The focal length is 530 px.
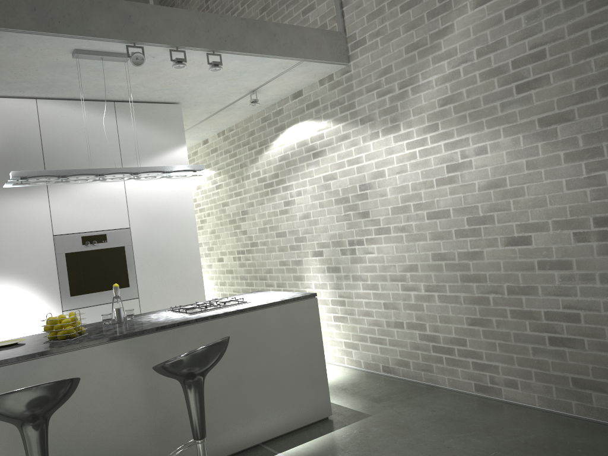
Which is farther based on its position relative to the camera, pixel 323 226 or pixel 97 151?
pixel 323 226

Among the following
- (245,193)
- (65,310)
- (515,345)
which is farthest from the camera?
(245,193)

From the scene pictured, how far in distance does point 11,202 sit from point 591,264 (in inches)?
182

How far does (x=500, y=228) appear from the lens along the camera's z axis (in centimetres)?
386

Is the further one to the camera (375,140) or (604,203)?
(375,140)

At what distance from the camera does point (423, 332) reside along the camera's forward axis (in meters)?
4.59

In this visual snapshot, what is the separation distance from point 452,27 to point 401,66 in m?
0.57

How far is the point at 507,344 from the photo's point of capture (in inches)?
154

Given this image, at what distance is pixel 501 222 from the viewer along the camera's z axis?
385cm

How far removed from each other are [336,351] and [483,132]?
2850 millimetres

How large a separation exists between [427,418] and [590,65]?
8.57ft

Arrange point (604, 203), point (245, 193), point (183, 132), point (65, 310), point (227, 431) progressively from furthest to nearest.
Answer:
point (245, 193) > point (183, 132) > point (65, 310) > point (227, 431) > point (604, 203)

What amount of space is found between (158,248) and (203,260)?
291 centimetres

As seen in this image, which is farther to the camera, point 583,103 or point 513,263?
point 513,263

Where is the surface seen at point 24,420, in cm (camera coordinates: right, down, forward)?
(-130, 90, 246)

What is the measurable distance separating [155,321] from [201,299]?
6.40ft

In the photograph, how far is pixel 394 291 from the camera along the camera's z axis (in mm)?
4833

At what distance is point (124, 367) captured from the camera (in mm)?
3242

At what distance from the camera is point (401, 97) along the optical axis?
4.53m

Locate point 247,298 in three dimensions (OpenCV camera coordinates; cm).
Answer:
(-46, 58, 433)

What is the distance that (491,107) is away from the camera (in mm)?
3820

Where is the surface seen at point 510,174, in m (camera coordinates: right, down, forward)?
(1.47, -0.38, 3.75)

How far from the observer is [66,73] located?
432 centimetres
